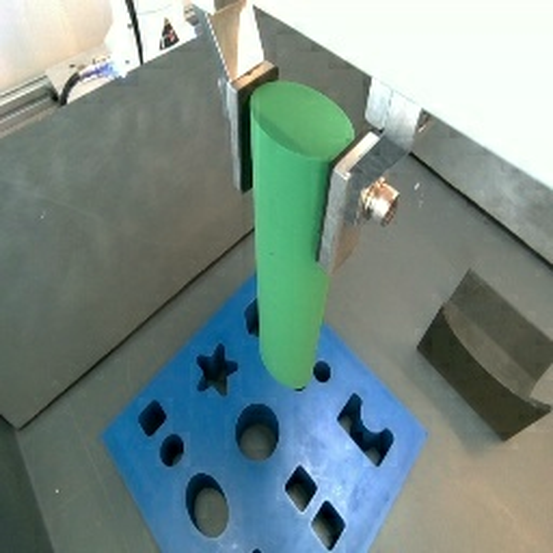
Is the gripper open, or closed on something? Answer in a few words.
Closed on an object
Which one is closer to the lens, the tall bright green peg at (288, 281) or the blue block at (368, 487), in this image?
The tall bright green peg.
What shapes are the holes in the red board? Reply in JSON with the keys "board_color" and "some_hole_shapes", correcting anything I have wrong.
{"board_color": "blue, not red", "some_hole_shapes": ["star", "round", "square"]}
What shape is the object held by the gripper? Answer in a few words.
A long cylinder
